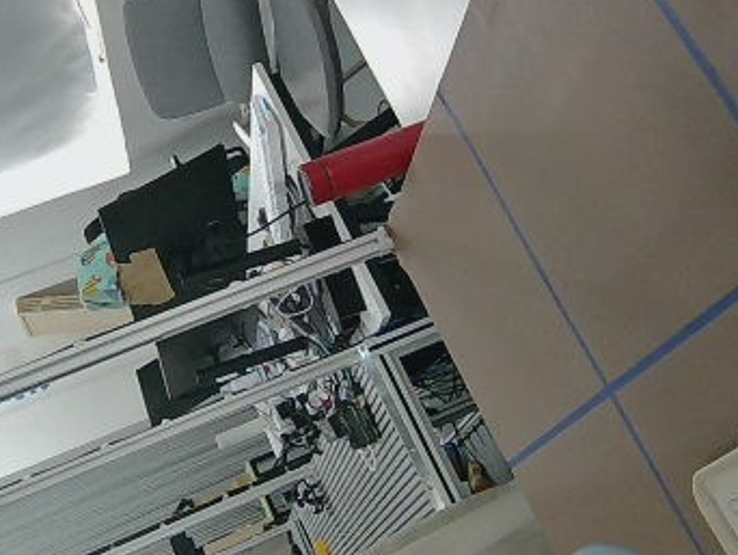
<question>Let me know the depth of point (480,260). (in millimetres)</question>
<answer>It's roughly 1266 mm from the lens.</answer>
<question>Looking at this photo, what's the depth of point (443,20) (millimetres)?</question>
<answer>Its depth is about 1344 mm.</answer>
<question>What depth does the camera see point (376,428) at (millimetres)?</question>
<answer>Roughly 2219 mm from the viewpoint.</answer>
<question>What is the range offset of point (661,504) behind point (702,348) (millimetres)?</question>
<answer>Point (661,504) is farther by 173 mm.</answer>
